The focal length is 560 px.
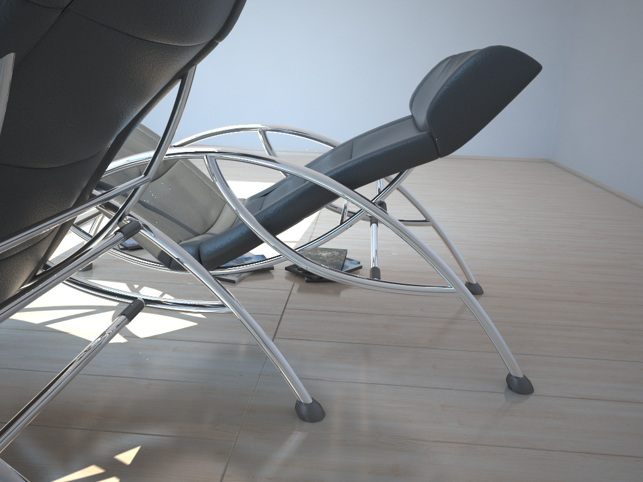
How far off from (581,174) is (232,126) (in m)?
4.11

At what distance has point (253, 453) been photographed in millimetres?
1325

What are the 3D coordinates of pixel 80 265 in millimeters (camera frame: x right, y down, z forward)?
(-462, 48, 1068)

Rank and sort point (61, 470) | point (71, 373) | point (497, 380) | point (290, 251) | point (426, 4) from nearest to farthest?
point (71, 373), point (61, 470), point (290, 251), point (497, 380), point (426, 4)

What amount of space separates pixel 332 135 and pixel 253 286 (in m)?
4.18

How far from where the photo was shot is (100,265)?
2.54m

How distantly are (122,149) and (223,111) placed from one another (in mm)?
4505

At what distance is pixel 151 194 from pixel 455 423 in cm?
118

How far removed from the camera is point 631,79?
4341mm

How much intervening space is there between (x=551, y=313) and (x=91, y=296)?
5.91 feet

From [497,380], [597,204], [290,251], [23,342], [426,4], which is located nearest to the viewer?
[290,251]

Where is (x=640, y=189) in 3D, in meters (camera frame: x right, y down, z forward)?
(2.35, -0.38, 4.10)

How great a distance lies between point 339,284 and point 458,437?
108 centimetres

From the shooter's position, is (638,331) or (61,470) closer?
(61,470)

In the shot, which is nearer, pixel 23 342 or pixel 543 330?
pixel 23 342

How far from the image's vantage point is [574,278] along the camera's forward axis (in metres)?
2.56

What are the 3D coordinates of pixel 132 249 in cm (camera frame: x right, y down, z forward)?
(-94, 4, 278)

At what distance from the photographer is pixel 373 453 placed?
52.7 inches

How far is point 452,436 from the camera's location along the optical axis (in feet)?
4.62

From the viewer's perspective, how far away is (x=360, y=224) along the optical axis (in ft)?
11.1

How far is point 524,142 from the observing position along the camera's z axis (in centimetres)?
612

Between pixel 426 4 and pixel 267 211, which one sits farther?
pixel 426 4

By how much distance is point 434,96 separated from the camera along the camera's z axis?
1458mm
